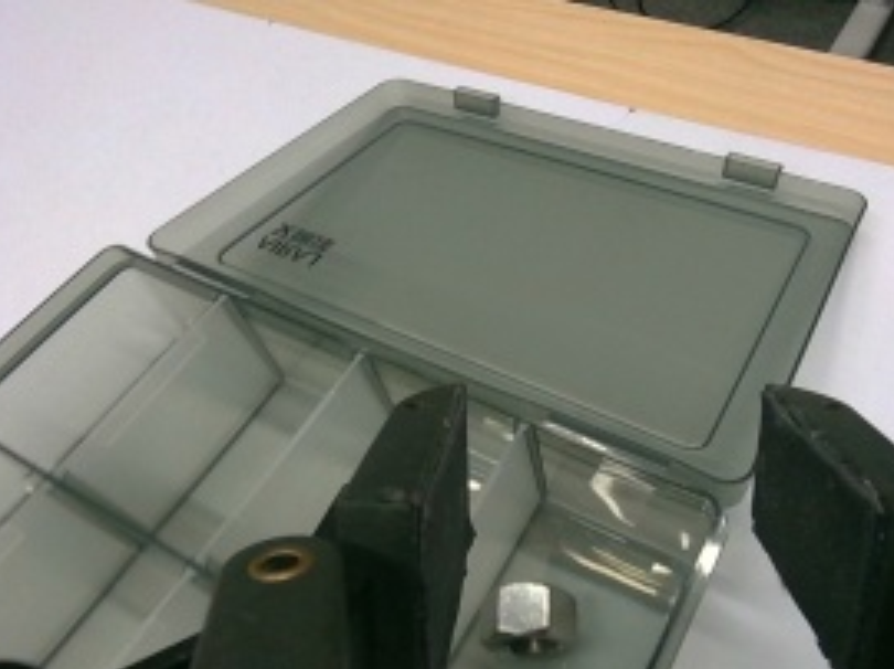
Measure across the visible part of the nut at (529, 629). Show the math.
Real size ≈ 1.7 cm
Edge pixels: (529, 584), (529, 654)
Size in pixels = 654 − 584 = 70 px
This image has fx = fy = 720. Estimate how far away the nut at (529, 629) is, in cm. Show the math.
Distance = focal length × real size ÷ size in pixels = 720 × 1.7 ÷ 70 = 17.5 cm
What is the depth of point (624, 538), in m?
0.193
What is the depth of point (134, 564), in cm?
20.1
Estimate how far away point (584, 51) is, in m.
0.354
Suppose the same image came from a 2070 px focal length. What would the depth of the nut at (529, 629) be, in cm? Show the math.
Distance = focal length × real size ÷ size in pixels = 2070 × 1.7 ÷ 70 = 50.3 cm
